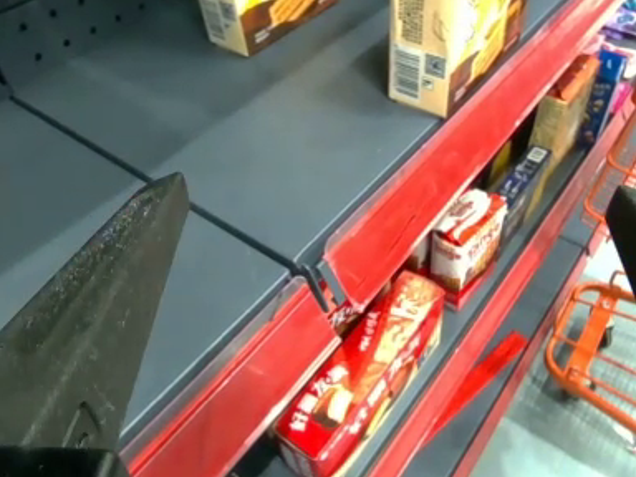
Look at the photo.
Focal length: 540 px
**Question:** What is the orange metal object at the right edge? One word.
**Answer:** Cart

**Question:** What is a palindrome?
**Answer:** It is a word or phrase that reads the same forwards and backwards.

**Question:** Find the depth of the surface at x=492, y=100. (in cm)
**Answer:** It's roughly 38.5 cm from the lens.

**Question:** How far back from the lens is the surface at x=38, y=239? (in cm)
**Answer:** About 31.8 cm.

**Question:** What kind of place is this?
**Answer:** A store aisle with shelves

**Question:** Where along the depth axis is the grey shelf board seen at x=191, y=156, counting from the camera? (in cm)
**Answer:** 35.7 cm or so.

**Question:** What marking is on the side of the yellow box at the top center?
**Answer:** It has a black barcode printed on it.

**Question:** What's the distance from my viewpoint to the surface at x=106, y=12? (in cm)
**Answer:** Approximately 45.2 cm.

